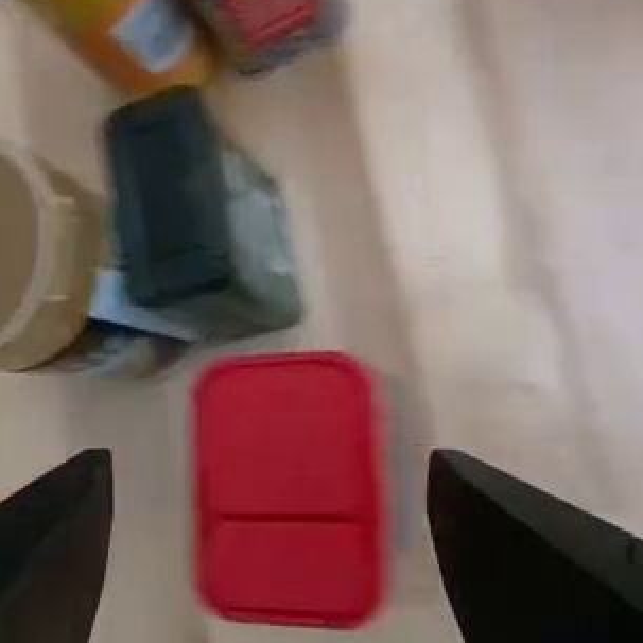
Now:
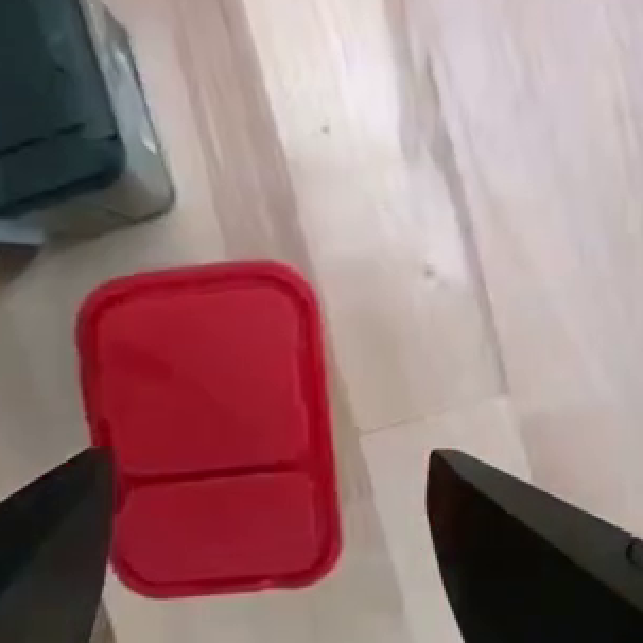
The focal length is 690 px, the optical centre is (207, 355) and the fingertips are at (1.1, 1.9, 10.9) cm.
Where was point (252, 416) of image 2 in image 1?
[317, 472]
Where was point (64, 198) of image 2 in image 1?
[192, 298]
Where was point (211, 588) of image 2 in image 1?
[273, 618]
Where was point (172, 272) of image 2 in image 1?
[263, 357]
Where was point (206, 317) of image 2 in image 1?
[285, 391]
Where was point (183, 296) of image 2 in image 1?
[268, 373]
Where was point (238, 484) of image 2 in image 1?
[304, 530]
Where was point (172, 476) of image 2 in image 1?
[251, 516]
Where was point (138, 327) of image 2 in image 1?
[233, 395]
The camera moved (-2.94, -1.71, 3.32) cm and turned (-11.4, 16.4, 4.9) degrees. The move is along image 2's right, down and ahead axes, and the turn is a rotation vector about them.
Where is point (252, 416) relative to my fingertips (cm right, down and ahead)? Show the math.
Match in image 1: (317, 472)
Lens distortion: small
With the camera's turn undone = (317, 472) rotated by (11.4, -16.4, -4.9) degrees = (121, 331)
Parallax in x = 121 - 252 = -131 px
Pixels from centre = 121 - 207 = -86 px
Depth = (focal length * move right - pixels from centre * move ahead) / parallax = (690 * (-2.94) - (-86) * 3.32) / (-131) = (-2028.6 - (-285.52)) / (-131) = -1743.08 / (-131) = 13.3 cm
Right of the camera = (x - centre x) * depth / focal length = (252 - 207) * 13.3 / 690 = 0.9 cm
Down from the camera = (y - centre y) * depth / focal length = (416 - 355) * 13.3 / 690 = 1.2 cm
From the fingertips = (right, down, depth) - fingertips = (0.9, 1.2, 13.3) - (1.1, 1.9, 10.9) = (-0.2, -0.7, 2.4) cm
Between the fingers? no
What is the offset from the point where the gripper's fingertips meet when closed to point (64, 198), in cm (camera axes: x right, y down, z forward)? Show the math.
Match in image 1: (192, 298)
Lens distortion: small
With the camera's turn undone = (192, 298) rotated by (11.4, -16.4, -4.9) degrees = (-29, 159)
Parallax in x = -29 - 64 = -93 px
Pixels from centre = -29 - 207 = -236 px
Depth = (focal length * move right - pixels from centre * move ahead) / parallax = (690 * (-2.94) - (-236) * 3.32) / (-93) = (-2028.6 - (-783.52)) / (-93) = -1245.08 / (-93) = 13.4 cm
Right of the camera = (x - centre x) * depth / focal length = (64 - 207) * 13.4 / 690 = -2.8 cm
Down from the camera = (y - centre y) * depth / focal length = (198 - 355) * 13.4 / 690 = -3.0 cm
From the fingertips = (right, down, depth) - fingertips = (-2.8, -3.0, 13.4) - (1.1, 1.9, 10.9) = (-3.9, -4.9, 2.5) cm
Between the fingers? no
